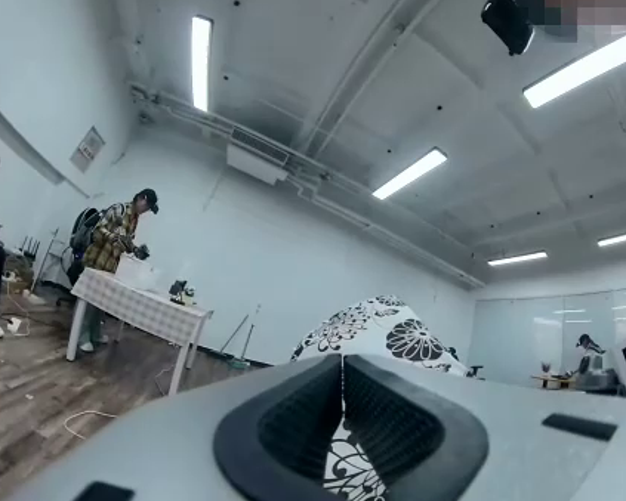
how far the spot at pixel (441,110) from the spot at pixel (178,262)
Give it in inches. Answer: Just about 165.9 in.
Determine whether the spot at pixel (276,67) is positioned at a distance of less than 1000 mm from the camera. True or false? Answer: false
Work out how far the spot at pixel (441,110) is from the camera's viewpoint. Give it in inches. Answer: It's roughly 87.4 in from the lens.
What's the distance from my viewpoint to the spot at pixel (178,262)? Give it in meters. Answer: It's roughly 3.156 m from the lens.
